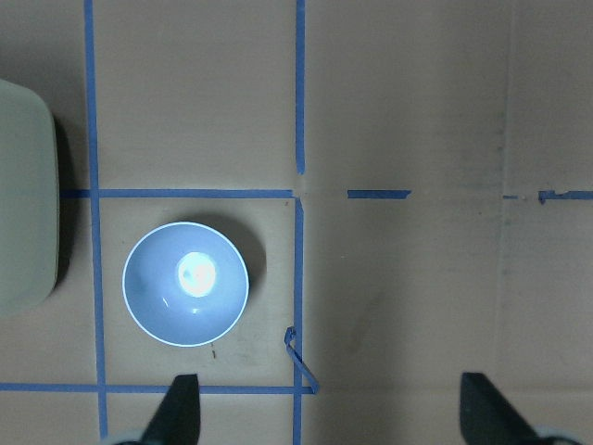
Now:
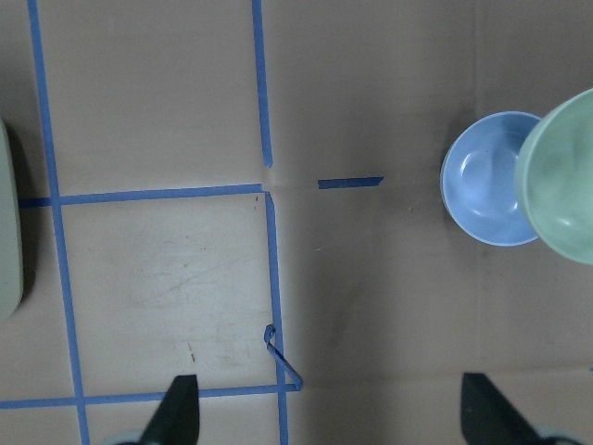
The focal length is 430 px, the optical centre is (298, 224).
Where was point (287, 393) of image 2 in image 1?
[303, 395]
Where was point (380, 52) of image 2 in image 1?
[415, 70]
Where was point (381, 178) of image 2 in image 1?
[409, 192]
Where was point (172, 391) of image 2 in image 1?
on the gripper
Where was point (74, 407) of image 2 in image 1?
[95, 394]
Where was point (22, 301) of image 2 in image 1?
[55, 288]
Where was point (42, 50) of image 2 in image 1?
[93, 49]
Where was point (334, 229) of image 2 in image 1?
[360, 238]
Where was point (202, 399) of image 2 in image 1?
[218, 395]
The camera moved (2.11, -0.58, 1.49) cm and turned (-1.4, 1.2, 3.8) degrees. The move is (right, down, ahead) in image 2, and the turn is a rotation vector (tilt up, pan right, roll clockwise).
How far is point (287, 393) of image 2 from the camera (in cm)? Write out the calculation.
Same point in image 1: (303, 395)
Lens distortion: small
Corrected for the turn = (303, 395) rotated by (1.4, -1.2, -3.8) degrees = (305, 383)
Disparity in x = 305 − 287 = 18 px
Pixels from centre = 305 − 298 = 7 px
Depth = (focal length × move right − pixels from centre × move ahead) ÷ disparity = (430 × 2.11 − 7 × 1.49) ÷ 18 = (907.3 − 10.43) ÷ 18 = 896.87 ÷ 18 = 49.8 cm
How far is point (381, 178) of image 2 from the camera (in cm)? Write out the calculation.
Same point in image 1: (409, 192)
Lens distortion: small
Corrected for the turn = (409, 192) rotated by (1.4, -1.2, -3.8) degrees = (397, 175)
Disparity in x = 397 − 381 = 16 px
Pixels from centre = 397 − 298 = 99 px
Depth = (focal length × move right − pixels from centre × move ahead) ÷ disparity = (430 × 2.11 − 99 × 1.49) ÷ 16 = (907.3 − 147.51) ÷ 16 = 759.79 ÷ 16 = 47.5 cm
